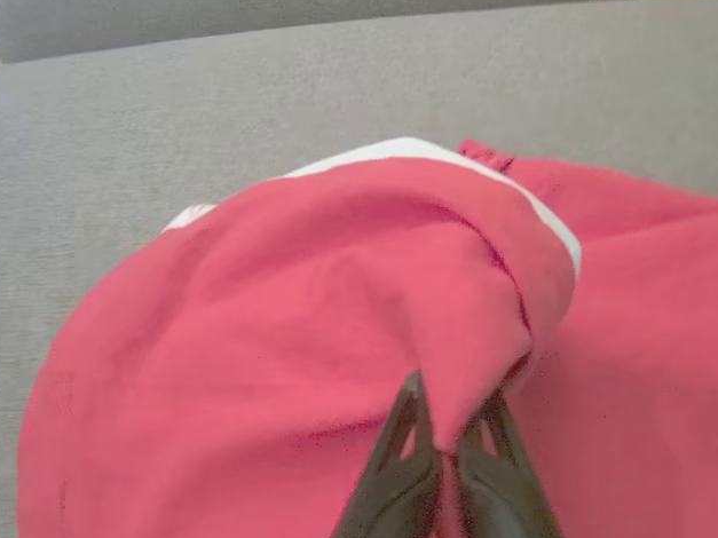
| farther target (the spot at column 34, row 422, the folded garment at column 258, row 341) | the spot at column 34, row 422 |
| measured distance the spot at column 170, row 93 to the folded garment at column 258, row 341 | 209 mm |
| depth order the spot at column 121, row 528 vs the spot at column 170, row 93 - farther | the spot at column 170, row 93 |
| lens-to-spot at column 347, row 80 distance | 303 mm |
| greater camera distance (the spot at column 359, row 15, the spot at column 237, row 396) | the spot at column 359, row 15 |
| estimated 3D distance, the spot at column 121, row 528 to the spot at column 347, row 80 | 228 mm |
